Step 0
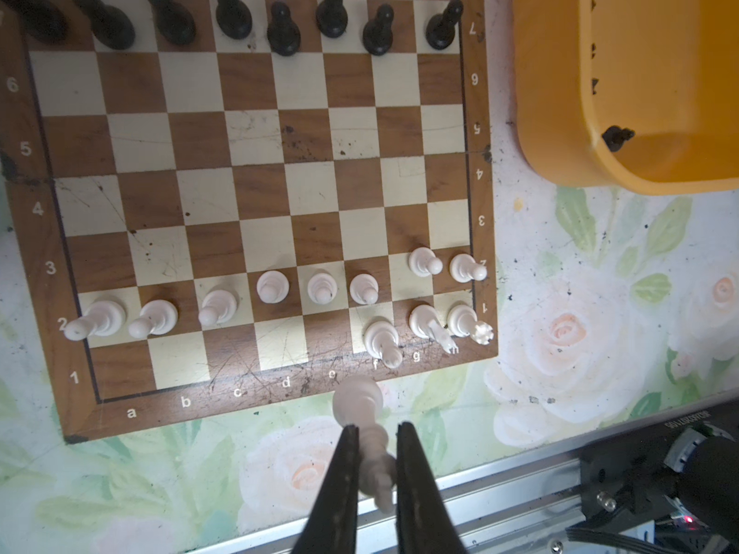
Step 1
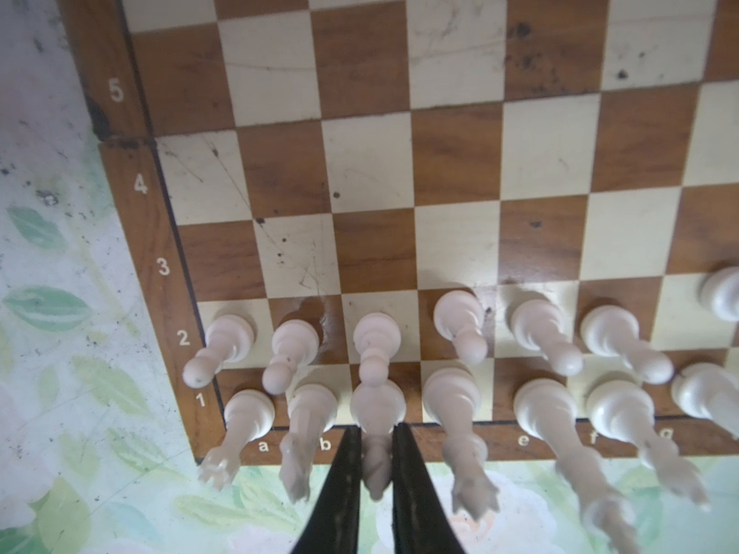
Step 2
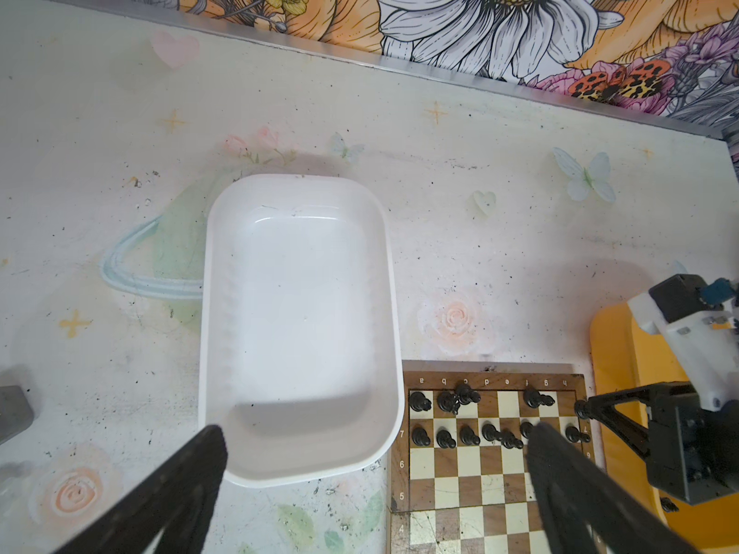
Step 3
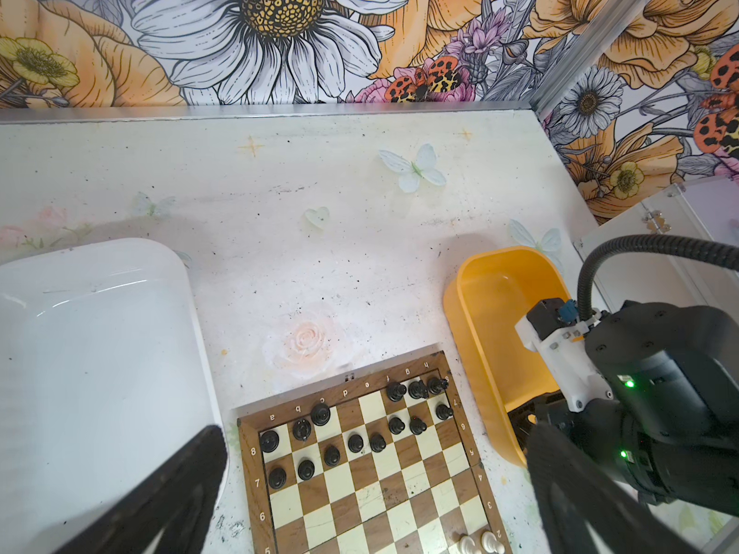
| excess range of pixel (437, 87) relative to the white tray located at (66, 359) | 27 cm |
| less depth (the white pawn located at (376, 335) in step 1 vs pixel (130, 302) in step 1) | the white pawn located at (376, 335) in step 1 |
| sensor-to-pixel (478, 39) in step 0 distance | 17 cm |
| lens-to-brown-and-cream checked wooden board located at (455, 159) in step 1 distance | 9 cm |
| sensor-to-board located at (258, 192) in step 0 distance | 16 cm |
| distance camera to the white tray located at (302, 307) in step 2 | 34 cm |
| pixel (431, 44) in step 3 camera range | 49 cm |
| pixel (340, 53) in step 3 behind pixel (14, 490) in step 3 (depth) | 20 cm |
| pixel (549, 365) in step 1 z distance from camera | 11 cm |
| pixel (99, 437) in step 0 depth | 16 cm |
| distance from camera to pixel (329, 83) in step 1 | 9 cm |
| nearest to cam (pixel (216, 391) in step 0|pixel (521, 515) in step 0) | pixel (216, 391) in step 0 |
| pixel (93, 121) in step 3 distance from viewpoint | 40 cm |
